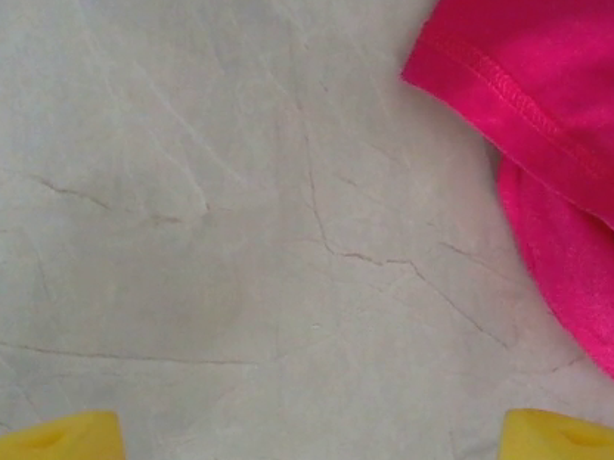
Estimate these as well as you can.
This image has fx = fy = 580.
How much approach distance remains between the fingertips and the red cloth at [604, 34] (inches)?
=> About 5.3 in.
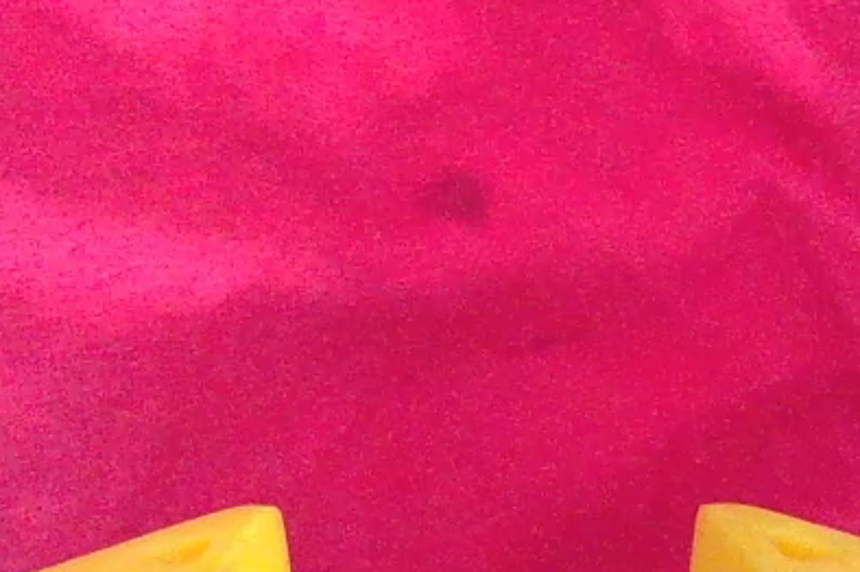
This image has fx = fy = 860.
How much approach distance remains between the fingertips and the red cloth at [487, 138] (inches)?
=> About 4.3 in.
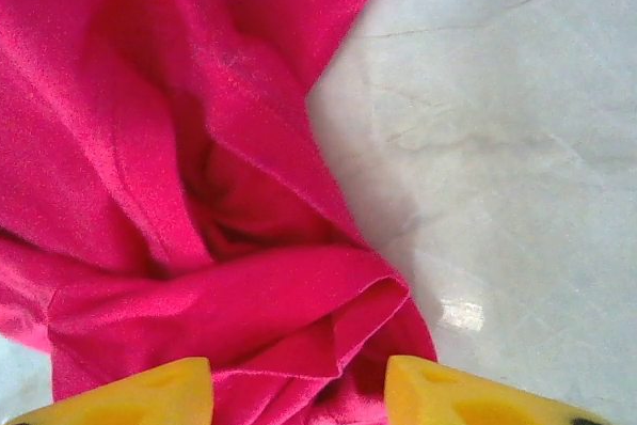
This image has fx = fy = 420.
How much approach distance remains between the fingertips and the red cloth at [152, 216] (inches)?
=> About 3.3 in.
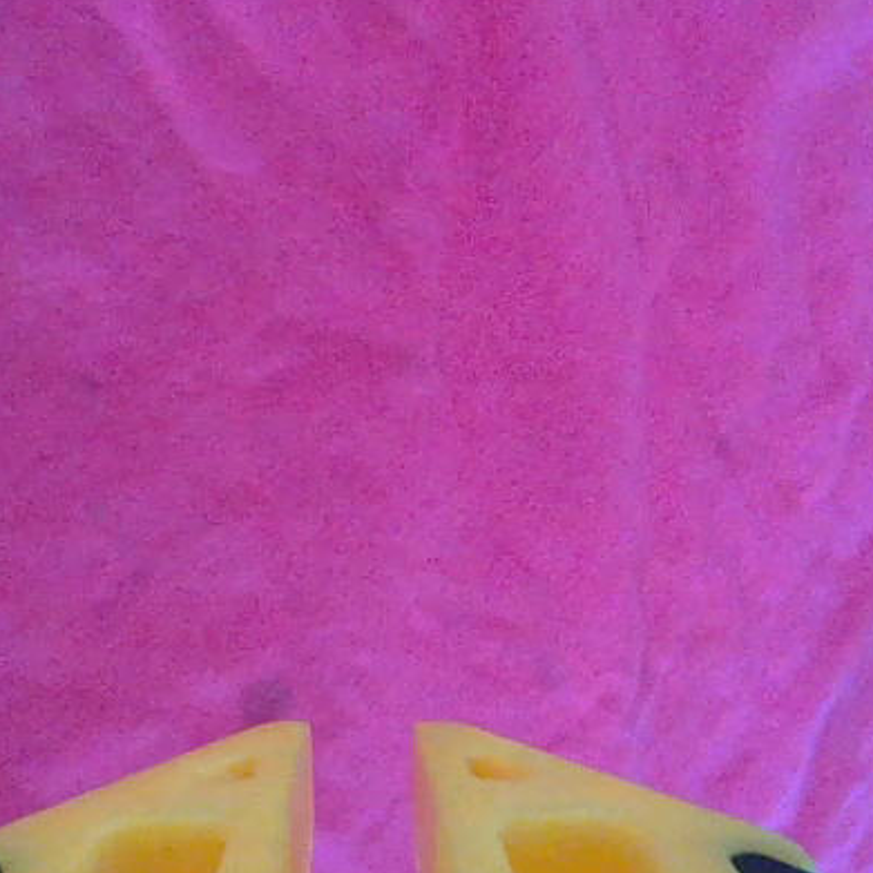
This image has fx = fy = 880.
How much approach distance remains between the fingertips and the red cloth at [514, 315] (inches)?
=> About 3.7 in.
